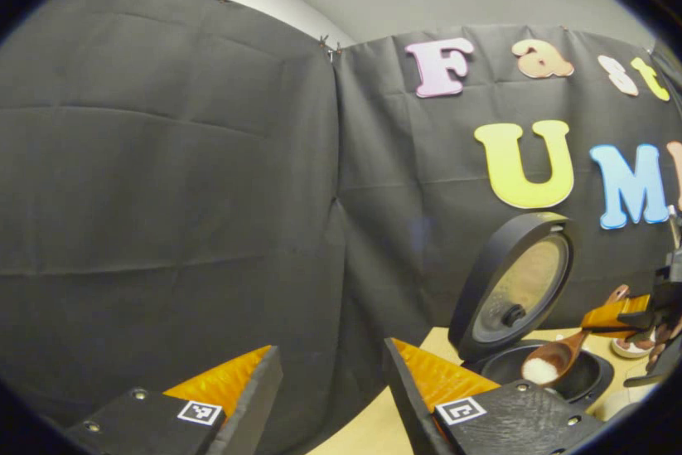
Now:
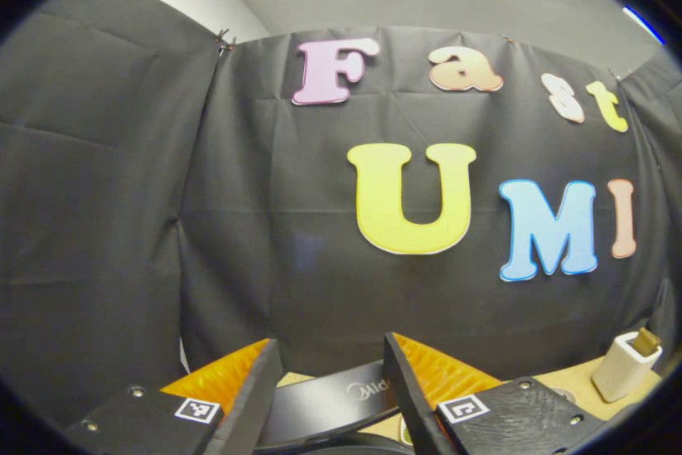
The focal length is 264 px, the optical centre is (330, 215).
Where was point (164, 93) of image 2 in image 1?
[303, 93]
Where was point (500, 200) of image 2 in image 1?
[592, 163]
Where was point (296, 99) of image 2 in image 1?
[420, 93]
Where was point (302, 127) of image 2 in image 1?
[431, 115]
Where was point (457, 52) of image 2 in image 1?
[532, 44]
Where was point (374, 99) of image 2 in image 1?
[482, 89]
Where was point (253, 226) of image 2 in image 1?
[408, 196]
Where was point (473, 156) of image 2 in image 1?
[567, 129]
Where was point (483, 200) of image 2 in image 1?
[580, 163]
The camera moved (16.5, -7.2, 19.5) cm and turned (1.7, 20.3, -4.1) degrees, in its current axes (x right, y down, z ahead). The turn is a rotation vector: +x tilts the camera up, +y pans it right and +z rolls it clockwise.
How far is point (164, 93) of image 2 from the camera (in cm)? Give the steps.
Match in image 1: (303, 93)
Lens distortion: too large to triangulate
Depth by eye ≈ 67.3 cm
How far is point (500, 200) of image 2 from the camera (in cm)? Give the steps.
Match in image 1: (592, 163)
Lens distortion: too large to triangulate
Depth by eye ≈ 60.2 cm
